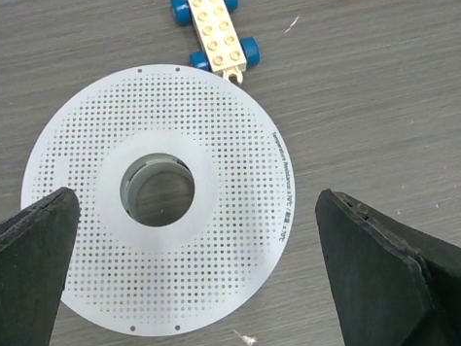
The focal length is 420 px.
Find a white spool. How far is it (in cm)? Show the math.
Pixel: (161, 119)
Endpoints: (110, 75), (215, 320)
Size in the image = √((215 - 110)² + (320 - 75)²) = 267 px
Actual size ≈ 19.7 cm
Distance = focal length · actual size / size in the image = 420 · 19.7 / 267 = 31.0 cm
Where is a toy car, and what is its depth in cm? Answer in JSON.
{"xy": [228, 53], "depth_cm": 37.5}
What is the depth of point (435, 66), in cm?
39.9
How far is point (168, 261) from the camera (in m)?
0.289
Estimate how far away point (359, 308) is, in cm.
11.1
